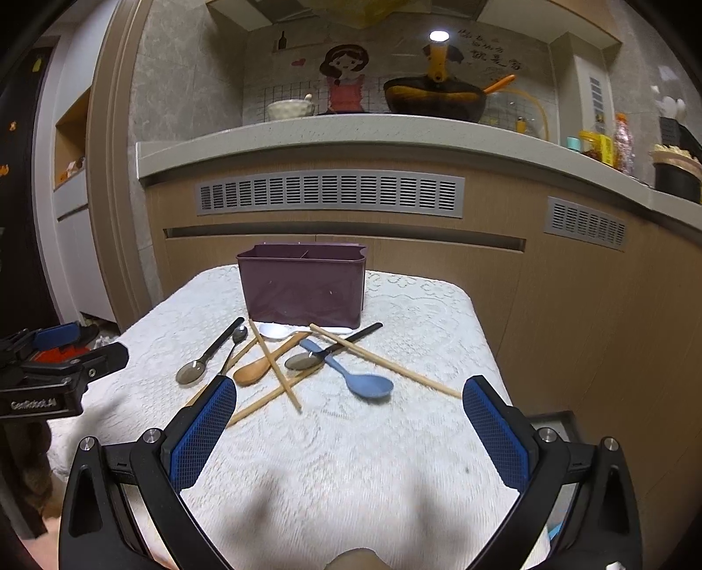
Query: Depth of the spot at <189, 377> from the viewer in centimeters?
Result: 27.0 centimetres
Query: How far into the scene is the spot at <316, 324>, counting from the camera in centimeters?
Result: 39.0 centimetres
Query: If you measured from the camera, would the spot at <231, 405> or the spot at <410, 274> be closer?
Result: The spot at <231, 405>
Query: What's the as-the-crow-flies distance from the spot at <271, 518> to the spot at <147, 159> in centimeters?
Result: 76.9 centimetres
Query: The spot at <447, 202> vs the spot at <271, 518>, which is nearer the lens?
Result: The spot at <271, 518>
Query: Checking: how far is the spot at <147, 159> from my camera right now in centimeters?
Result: 47.9 centimetres
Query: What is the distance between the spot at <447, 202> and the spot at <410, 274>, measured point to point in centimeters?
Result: 16.4 centimetres
